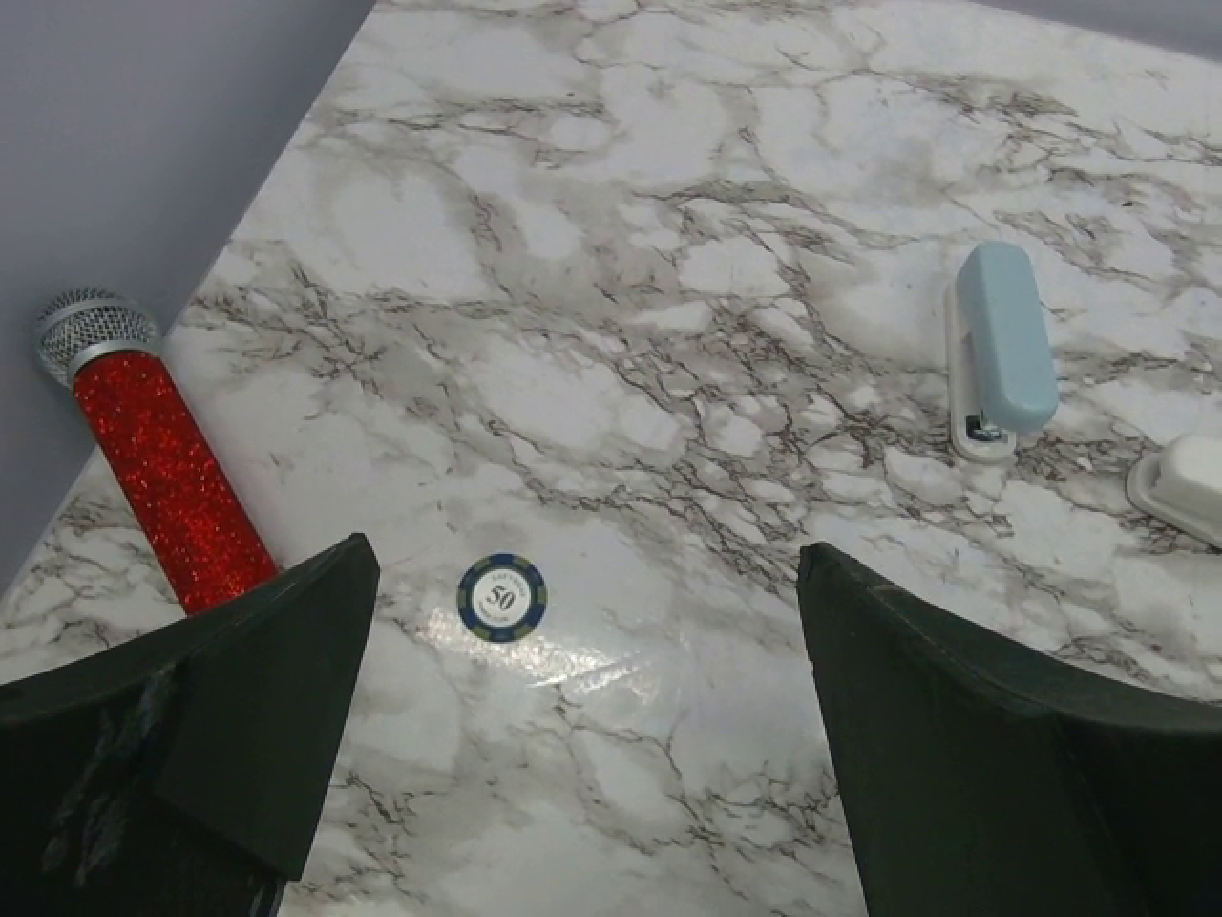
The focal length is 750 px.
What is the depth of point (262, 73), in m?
0.43
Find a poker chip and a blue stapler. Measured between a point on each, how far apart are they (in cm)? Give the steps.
Poker chip: at (503, 593), depth ≈ 33.7 cm
Blue stapler: at (999, 352), depth ≈ 33.5 cm
Gap in the image plane ≈ 24.8 cm
Depth gap = 33.7 − 33.5 = 0.2 cm
Straight-line distance = √(gap in the image plane² + depth gap²) = √(24.8² + 0.2²) = 24.8 cm
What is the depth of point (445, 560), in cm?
34.2
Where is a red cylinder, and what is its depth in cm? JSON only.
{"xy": [210, 549], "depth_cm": 31.0}
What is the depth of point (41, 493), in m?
0.36
